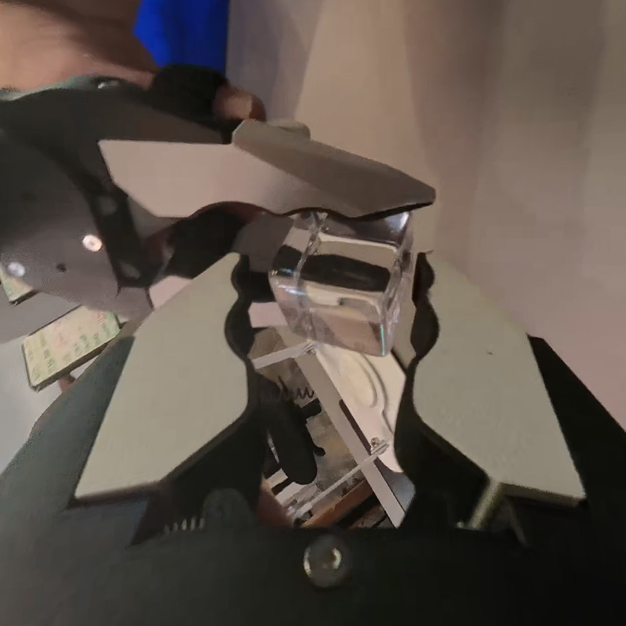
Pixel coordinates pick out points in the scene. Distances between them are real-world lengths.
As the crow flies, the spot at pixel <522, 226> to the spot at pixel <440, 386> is 16 centimeters.
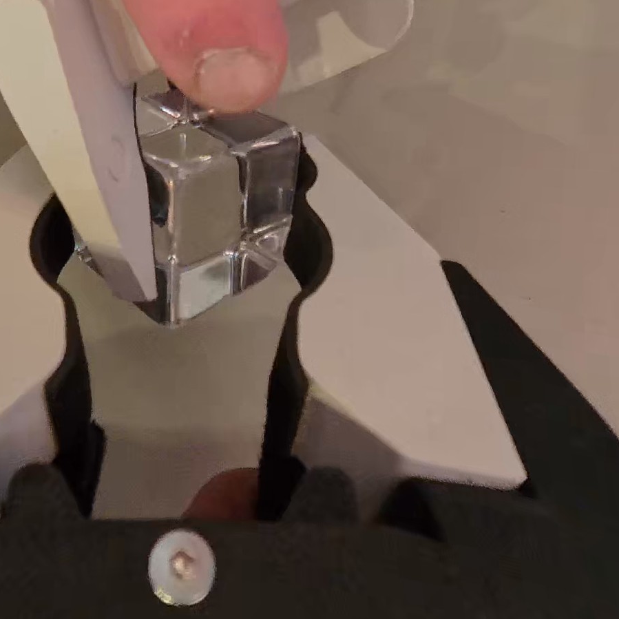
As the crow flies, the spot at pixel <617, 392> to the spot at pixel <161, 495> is 16 centimeters.
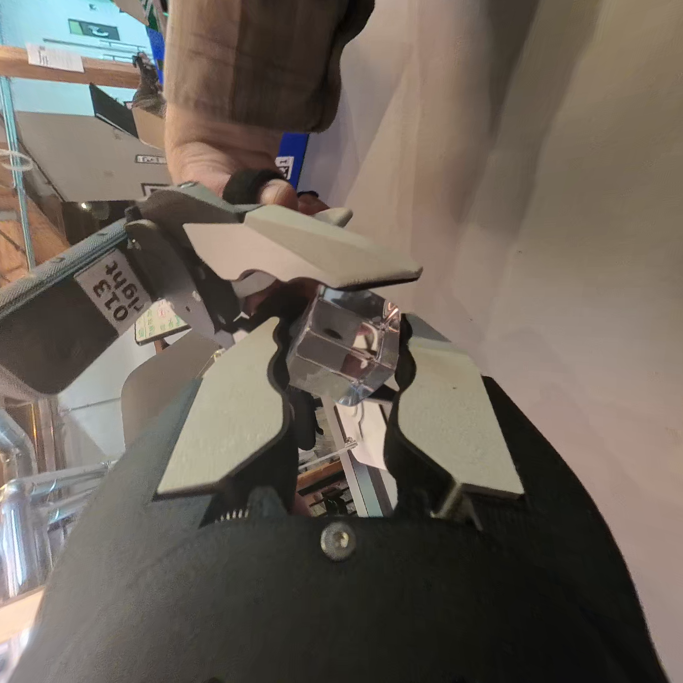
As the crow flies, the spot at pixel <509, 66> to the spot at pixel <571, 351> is 16 centimeters.
